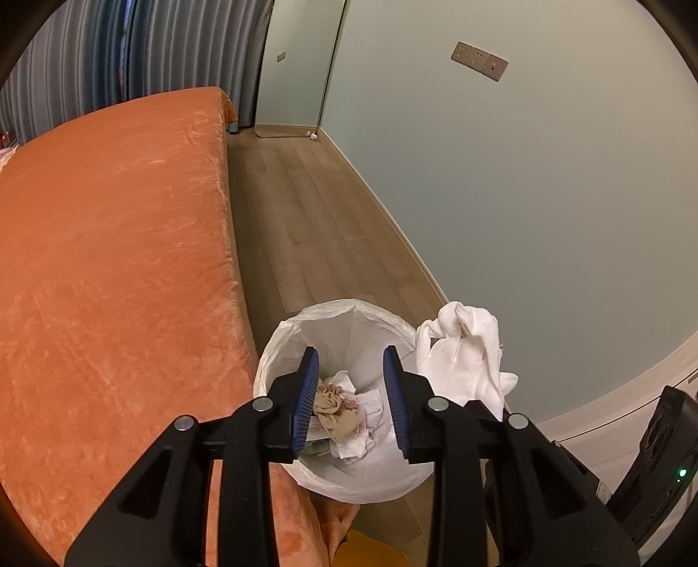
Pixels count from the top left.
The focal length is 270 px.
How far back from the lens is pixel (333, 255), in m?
1.142 m

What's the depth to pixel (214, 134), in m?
0.650 m

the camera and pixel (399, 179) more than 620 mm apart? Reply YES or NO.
YES

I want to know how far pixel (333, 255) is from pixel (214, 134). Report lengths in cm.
68.3 cm

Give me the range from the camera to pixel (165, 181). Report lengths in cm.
46.2 cm

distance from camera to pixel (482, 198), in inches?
32.3 in

